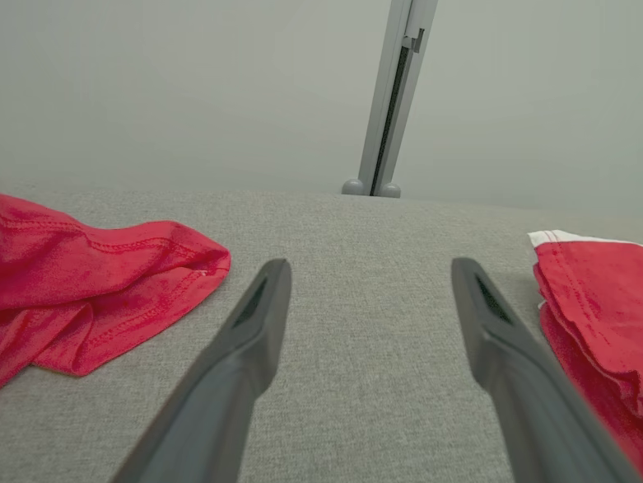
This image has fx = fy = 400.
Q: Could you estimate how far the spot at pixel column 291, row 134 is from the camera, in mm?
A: 677 mm
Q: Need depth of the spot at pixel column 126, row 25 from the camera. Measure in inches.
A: 23 in
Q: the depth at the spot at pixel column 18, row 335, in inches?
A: 7 in
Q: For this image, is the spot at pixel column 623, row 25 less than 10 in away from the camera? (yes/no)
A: no
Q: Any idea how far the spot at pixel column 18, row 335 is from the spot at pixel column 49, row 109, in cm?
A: 55 cm
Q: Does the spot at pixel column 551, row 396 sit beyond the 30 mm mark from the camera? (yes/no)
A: yes
